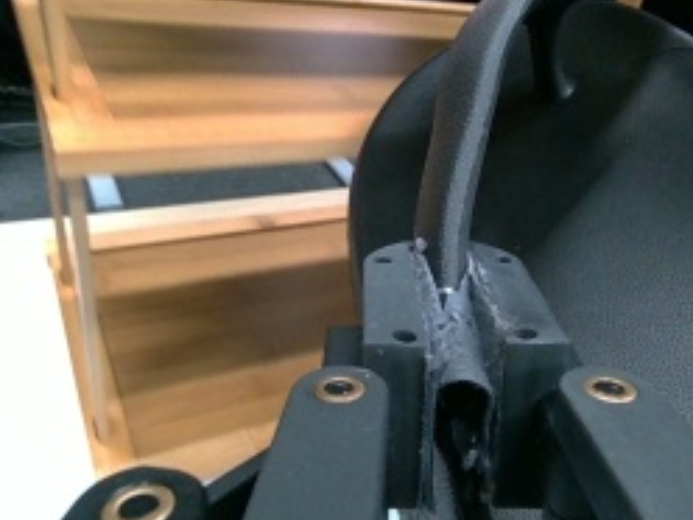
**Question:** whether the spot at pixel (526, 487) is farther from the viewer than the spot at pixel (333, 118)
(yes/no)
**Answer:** no

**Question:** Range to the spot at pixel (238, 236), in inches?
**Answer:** 19.3 in

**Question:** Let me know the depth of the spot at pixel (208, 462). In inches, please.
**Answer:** 12.4 in

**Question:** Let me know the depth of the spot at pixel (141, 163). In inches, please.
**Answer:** 7.8 in

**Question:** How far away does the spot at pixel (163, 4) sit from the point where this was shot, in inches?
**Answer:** 13.6 in

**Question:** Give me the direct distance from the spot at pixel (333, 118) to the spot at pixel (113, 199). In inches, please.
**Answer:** 62.0 in

